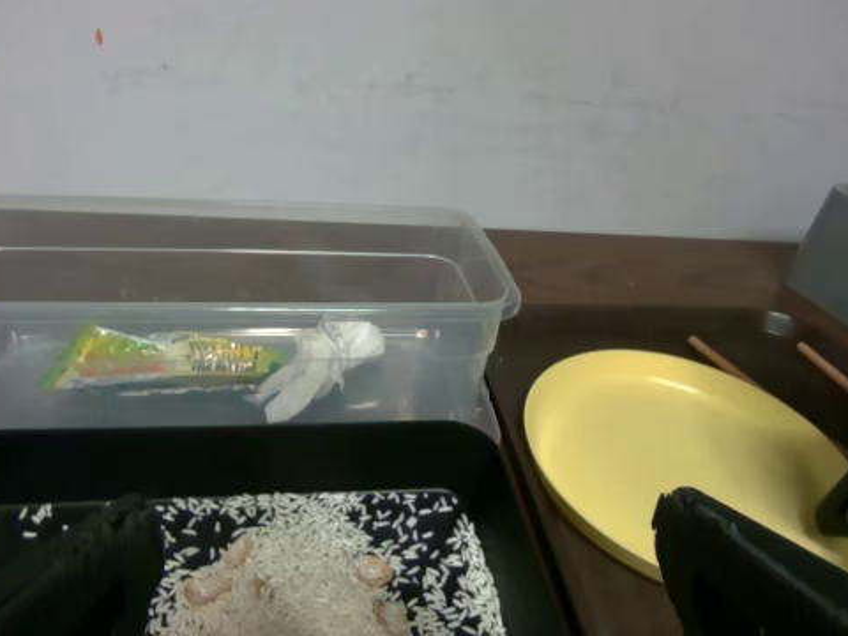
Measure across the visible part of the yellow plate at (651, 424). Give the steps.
True size ≈ 17.4 cm
Edge pixels: (539, 467), (842, 459)
Apparent size = sqrt((842 - 539)^2 + (467 - 459)^2) = 303 px
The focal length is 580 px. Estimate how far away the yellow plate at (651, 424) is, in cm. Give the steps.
Depth = focal length * true size / apparent size = 580 * 17.4 / 303 = 33.3 cm
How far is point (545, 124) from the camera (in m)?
0.568
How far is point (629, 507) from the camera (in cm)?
30.1
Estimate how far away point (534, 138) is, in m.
0.574
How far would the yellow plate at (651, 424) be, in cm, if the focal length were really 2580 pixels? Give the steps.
Depth = focal length * true size / apparent size = 2580 * 17.4 / 303 = 148.2 cm
